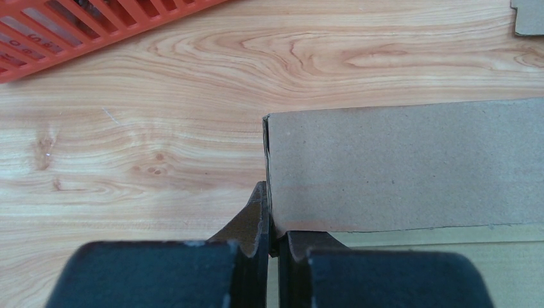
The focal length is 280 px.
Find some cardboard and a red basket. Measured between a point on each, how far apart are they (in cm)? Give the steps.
Cardboard: at (425, 166), depth ≈ 9.4 cm
Red basket: at (53, 30), depth ≈ 18.7 cm
Offset across the image ≈ 22.2 cm
Depth offset = 18.7 − 9.4 = 9.3 cm
Distance = √(offset across the image² + depth offset²) = √(22.2² + 9.3²) = 24.1 cm
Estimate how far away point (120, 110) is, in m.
0.213
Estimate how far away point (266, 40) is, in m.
0.221
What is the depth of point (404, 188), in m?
0.092
